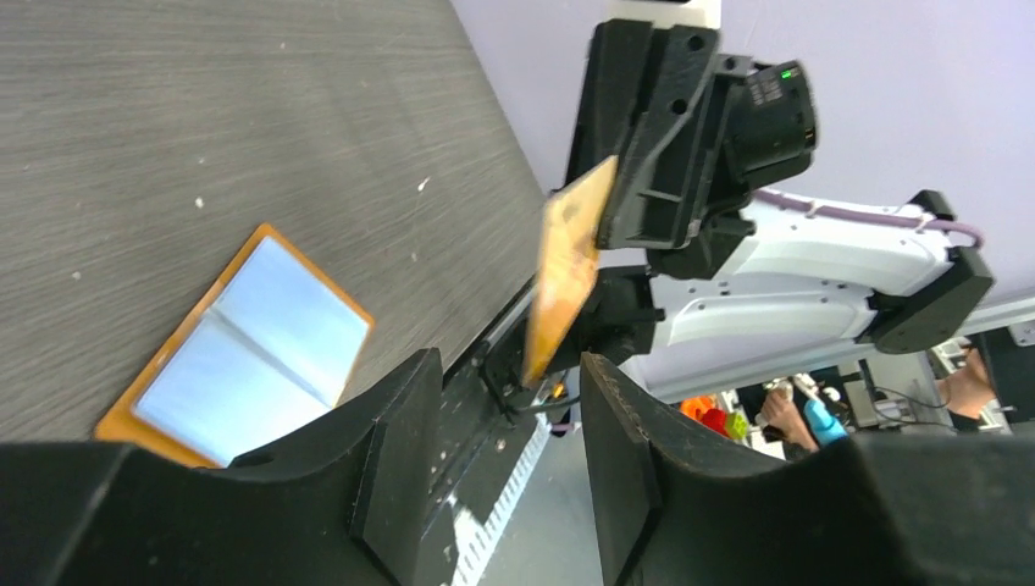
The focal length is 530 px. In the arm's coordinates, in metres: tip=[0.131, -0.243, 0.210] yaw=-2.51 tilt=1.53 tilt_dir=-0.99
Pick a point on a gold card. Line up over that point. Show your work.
Gold card: at (569, 255)
Spot straight below the gripper: (149, 481)
Error right in the image ≈ 0.017 m
Error up in the image ≈ 0.043 m
Image right, in the arm's axes = (cos(yaw), sin(yaw)) = (cos(-2.51), sin(-2.51)) = (-0.807, -0.590)
Image up, in the arm's axes = (-sin(yaw), cos(yaw)) = (0.590, -0.807)
Move = error right × image right + error up × image up = 0.017 × (-0.807, -0.590) + 0.043 × (0.590, -0.807) = (0.012, -0.045) m
New position = tip + move = (0.131, -0.243) + (0.012, -0.045) = (0.143, -0.288) m
Length of the move = √(0.012² + (-0.045)²) = 0.047 m
Already lined up (within 0.02 m)? 0.047 ≥ 0.02, so no
